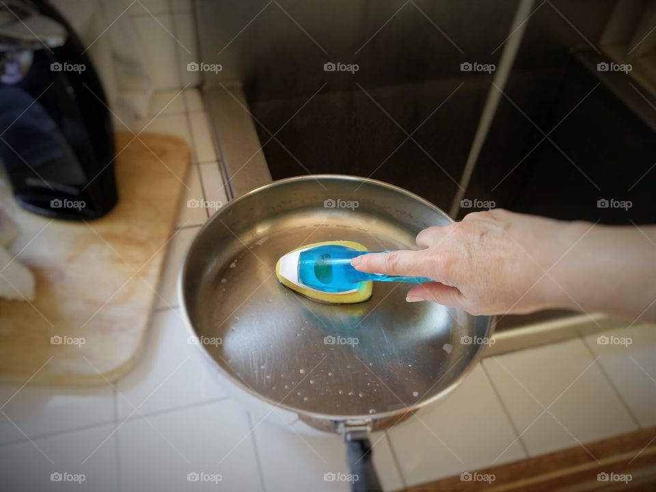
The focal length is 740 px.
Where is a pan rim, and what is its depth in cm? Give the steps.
Pixel: (288, 406)
Edges: (201, 226), (449, 393)
Size in pixels = sqrt((449 - 201)**2 + (393 - 226)**2) = 299 px
True size ~ 25.6 cm
Depth = focal length * true size / size in pixels = 740 * 25.6 / 299 = 63.4 cm
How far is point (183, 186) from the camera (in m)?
0.903
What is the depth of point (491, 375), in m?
0.785
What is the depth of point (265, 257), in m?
0.807
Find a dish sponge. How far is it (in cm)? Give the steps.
Pixel: (330, 296)
Edges: (275, 273), (372, 287)
Size in pixels = sqrt((372 - 275)**2 + (287 - 273)**2) = 98 px
True size ~ 10.2 cm
Depth = focal length * true size / size in pixels = 740 * 10.2 / 98 = 77.0 cm
